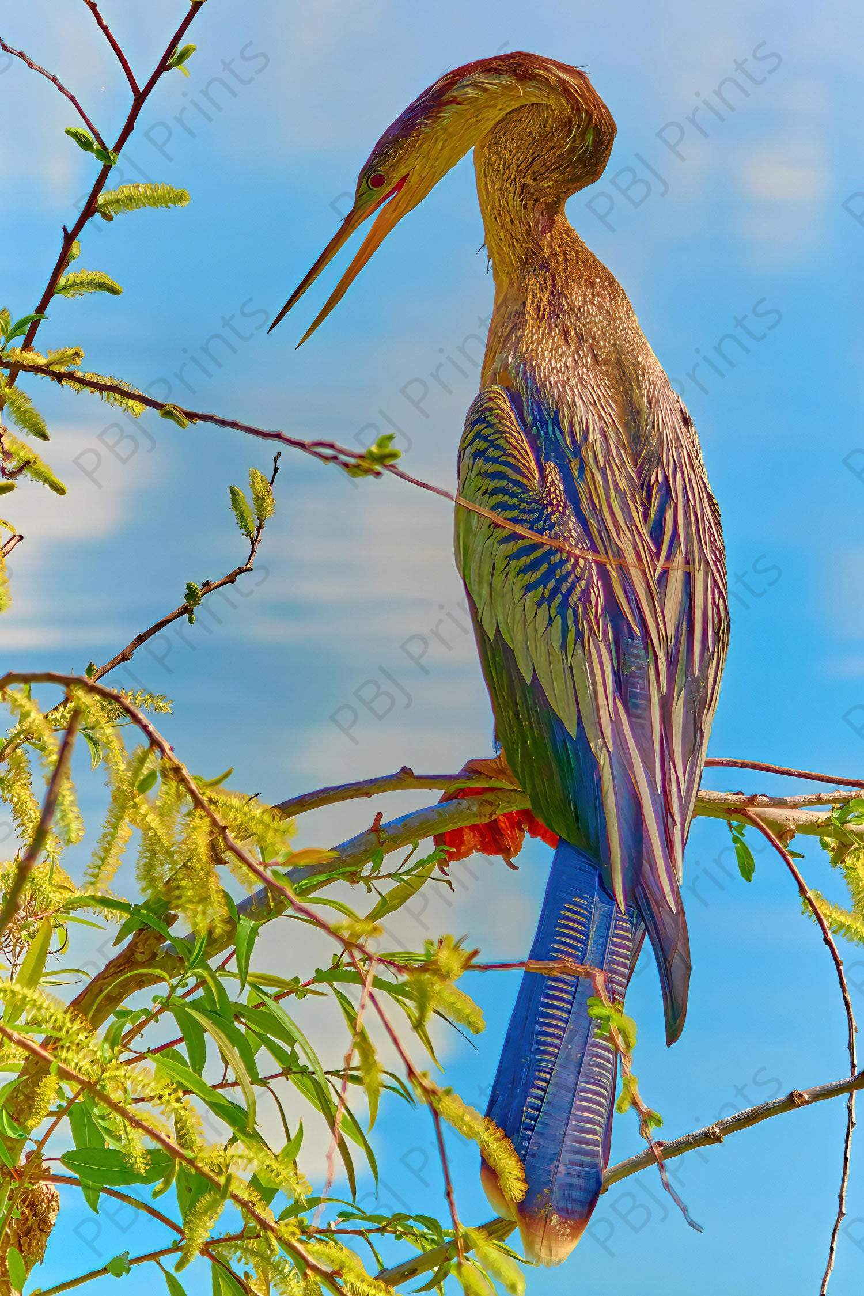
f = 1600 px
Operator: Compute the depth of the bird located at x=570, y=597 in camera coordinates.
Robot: 896 millimeters
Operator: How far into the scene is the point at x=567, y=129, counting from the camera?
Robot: 1076 millimeters
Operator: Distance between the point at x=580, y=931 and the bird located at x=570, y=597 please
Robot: 185 millimeters
